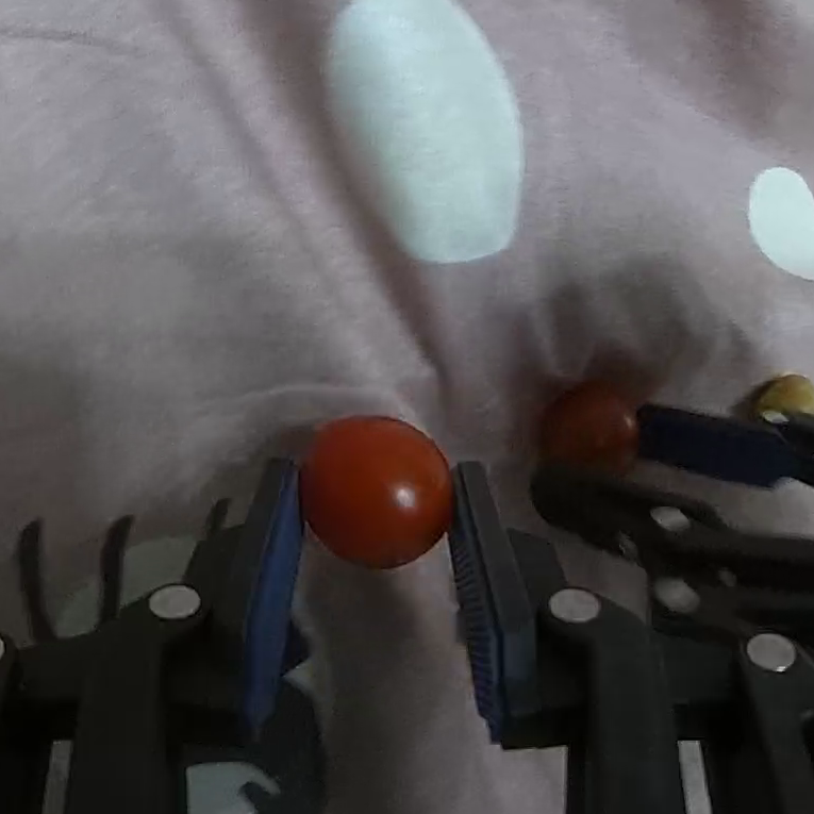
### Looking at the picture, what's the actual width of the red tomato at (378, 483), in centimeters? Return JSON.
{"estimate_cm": 2.6}

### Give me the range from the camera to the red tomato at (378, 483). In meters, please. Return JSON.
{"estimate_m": 0.107}

